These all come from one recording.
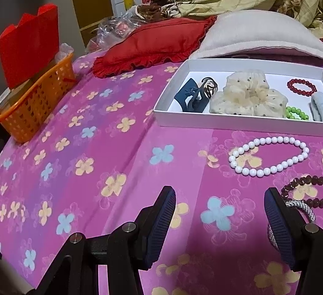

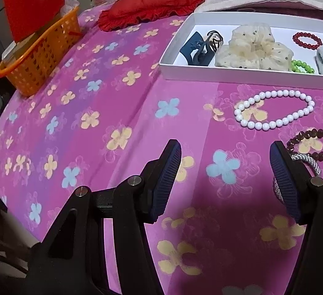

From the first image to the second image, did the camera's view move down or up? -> down
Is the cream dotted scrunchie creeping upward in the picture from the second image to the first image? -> no
